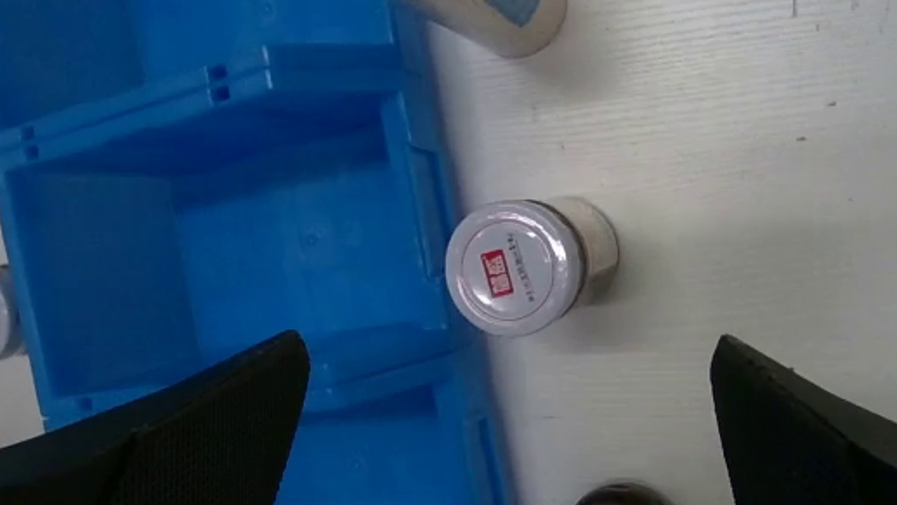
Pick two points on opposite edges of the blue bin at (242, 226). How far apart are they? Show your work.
True size ≈ 25.6 cm
Edge pixels: (14, 297), (457, 214)
Apparent size = sqrt((457 - 14)^2 + (297 - 214)^2) = 451 px
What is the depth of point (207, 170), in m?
0.463
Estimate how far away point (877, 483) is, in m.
0.075
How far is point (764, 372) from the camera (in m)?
0.116
